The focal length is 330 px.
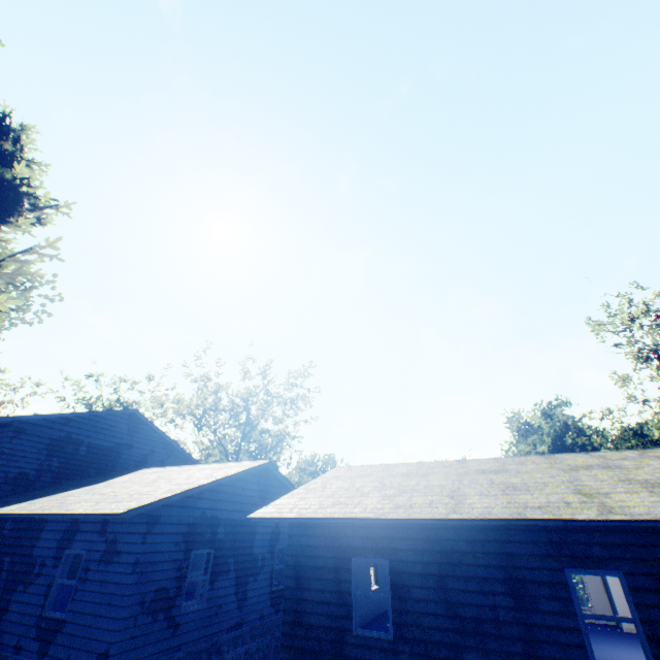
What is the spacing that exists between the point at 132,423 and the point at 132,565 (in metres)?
13.0

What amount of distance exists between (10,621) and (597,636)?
64.1 feet

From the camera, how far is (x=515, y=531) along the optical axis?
7918mm

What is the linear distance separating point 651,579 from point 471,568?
341 centimetres

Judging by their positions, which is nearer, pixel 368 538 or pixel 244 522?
pixel 368 538

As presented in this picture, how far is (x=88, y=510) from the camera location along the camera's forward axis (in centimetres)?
896

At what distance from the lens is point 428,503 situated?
861cm

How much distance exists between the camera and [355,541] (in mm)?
9242

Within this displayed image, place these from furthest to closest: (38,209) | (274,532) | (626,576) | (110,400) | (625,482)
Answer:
(110,400) → (274,532) → (38,209) → (625,482) → (626,576)

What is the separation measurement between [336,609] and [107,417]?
16594 millimetres

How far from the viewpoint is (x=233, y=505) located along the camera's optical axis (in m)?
12.8

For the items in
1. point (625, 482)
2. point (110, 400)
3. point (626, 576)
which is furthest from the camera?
point (110, 400)

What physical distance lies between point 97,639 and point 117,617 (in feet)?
2.23

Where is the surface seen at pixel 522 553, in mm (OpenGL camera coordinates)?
(4476, -5196, -7680)

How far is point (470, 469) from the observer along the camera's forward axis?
11.7 m

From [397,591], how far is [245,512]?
7.18 metres

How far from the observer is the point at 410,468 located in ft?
43.0

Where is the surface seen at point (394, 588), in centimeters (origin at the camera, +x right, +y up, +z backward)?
(163, -655, -837)

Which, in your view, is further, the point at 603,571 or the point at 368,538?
the point at 368,538

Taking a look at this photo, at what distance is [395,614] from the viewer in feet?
26.6

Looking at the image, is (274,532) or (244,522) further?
(274,532)

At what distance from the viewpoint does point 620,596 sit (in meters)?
13.3

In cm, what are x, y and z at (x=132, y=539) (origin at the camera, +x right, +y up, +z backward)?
(-562, -597, -938)
